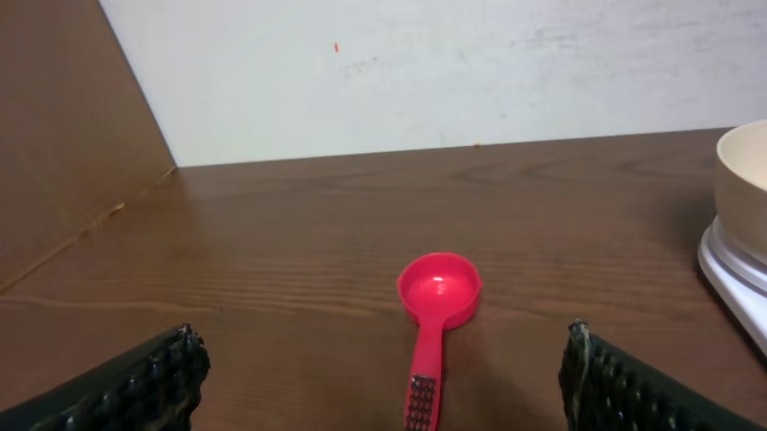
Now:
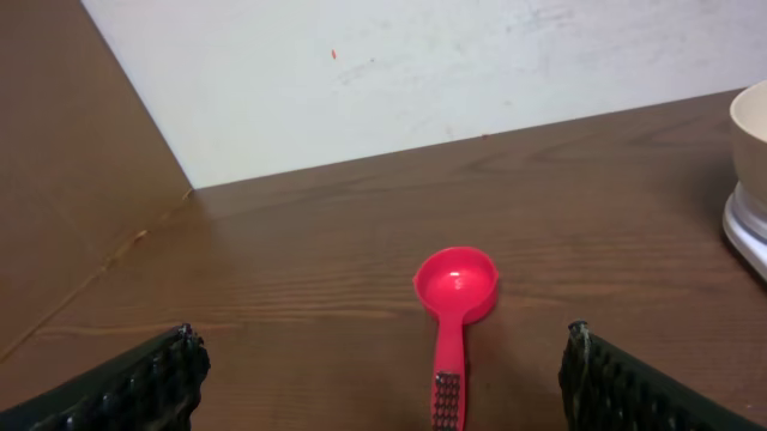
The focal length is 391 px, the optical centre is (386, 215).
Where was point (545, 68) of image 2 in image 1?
[543, 86]
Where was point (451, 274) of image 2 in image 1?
[434, 279]
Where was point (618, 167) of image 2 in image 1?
[604, 190]
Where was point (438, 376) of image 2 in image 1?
[414, 379]
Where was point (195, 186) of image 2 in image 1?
[179, 164]
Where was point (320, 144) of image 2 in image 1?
[313, 135]
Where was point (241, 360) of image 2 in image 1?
[214, 346]
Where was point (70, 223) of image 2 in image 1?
[43, 188]
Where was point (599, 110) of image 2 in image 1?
[590, 133]
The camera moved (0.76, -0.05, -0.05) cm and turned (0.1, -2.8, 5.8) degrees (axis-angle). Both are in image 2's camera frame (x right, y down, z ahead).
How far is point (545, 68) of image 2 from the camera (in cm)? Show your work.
Same point in image 1: (543, 86)
Lens distortion: small
Corrected for the turn = (543, 86) rotated by (-0.1, 2.8, -5.8) degrees = (551, 68)
Parallax in x = 551 - 545 = 6 px, too small to triangulate
Depth ≈ 52.9 cm
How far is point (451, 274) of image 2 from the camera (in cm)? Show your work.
Same point in image 1: (434, 279)
Lens distortion: small
Corrected for the turn = (434, 279) rotated by (-0.1, 2.8, -5.8) degrees = (460, 274)
Parallax in x = 460 - 451 = 9 px, too small to triangulate
Depth ≈ 33.1 cm
